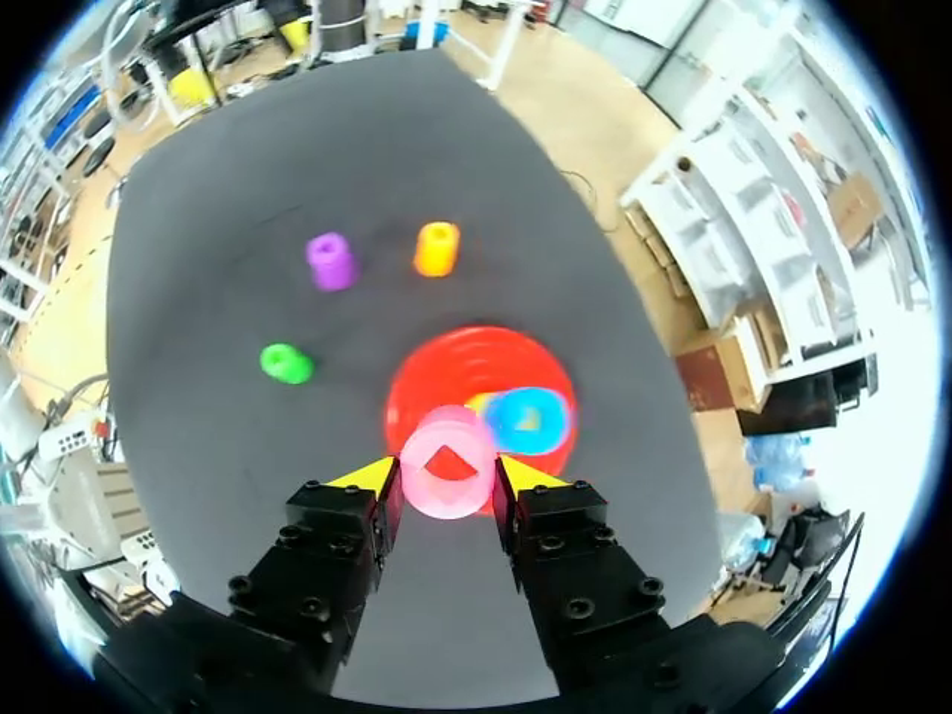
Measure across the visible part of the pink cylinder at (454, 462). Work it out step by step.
True size ≈ 3.6 cm
Edge pixels: (400, 462), (494, 462)
Size in pixels = 494 - 400 = 94 px
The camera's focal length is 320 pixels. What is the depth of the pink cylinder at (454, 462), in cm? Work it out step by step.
Distance from the camera = focal length · true size / size in pixels = 320 · 3.6 / 94 = 12.3 cm
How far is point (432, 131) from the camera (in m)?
0.352
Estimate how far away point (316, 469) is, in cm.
25.2
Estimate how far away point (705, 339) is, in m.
1.074
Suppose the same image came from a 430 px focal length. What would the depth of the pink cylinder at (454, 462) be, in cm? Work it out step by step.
Distance from the camera = focal length · true size / size in pixels = 430 · 3.6 / 94 = 16.5 cm
